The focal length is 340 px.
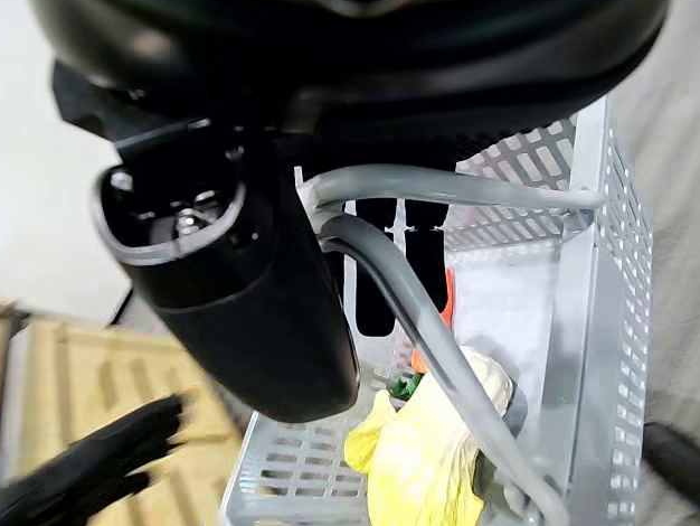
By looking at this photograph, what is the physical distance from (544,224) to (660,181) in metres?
0.417

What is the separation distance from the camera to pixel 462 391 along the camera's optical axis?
0.337 ft

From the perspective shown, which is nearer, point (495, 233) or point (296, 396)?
point (296, 396)

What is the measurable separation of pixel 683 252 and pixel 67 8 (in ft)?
2.359

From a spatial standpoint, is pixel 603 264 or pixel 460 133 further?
pixel 603 264

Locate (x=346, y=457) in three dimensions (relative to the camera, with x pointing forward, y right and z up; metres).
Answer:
(0.301, -0.004, -0.175)

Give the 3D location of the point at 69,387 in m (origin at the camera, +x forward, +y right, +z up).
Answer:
(0.817, -0.689, -0.306)

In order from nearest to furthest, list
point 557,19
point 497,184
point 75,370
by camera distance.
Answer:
1. point 557,19
2. point 497,184
3. point 75,370

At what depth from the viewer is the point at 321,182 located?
89mm

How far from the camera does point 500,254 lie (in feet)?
1.199

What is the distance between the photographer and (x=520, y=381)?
1.053ft

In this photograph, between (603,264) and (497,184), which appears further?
(603,264)

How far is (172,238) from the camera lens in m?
0.050

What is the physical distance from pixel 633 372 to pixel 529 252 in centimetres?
14.8

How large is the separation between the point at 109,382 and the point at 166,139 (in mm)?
1121

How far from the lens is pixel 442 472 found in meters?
0.266

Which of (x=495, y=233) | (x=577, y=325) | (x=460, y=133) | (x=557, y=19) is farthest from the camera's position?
(x=495, y=233)

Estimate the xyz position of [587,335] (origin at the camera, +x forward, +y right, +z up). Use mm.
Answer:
(163, 114, -35)

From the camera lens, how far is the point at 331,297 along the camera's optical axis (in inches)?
2.65

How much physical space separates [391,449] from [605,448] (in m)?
0.164

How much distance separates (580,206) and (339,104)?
0.167 metres

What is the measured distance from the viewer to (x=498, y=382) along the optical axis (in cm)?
28.4

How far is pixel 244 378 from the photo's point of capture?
2.62 inches
